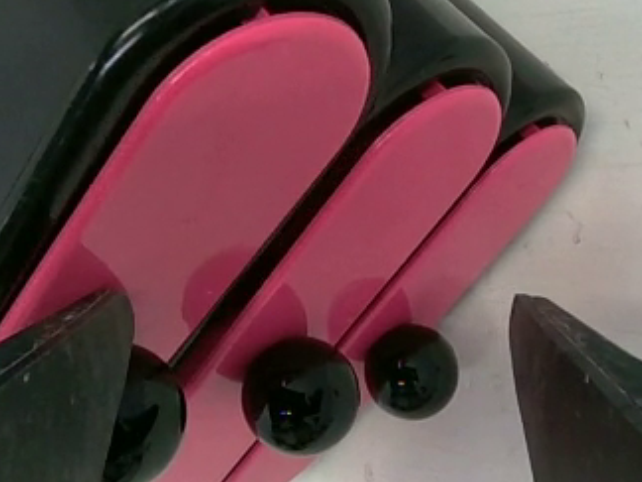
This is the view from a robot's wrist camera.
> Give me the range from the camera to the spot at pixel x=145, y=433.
15.6 centimeters
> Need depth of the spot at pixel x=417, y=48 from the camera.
16.4 centimeters
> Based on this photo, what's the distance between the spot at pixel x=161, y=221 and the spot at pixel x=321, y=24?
4.5 centimeters
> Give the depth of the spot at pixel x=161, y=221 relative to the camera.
14.1 centimeters
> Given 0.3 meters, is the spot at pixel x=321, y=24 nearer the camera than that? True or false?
True
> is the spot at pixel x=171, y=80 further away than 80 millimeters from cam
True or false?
True
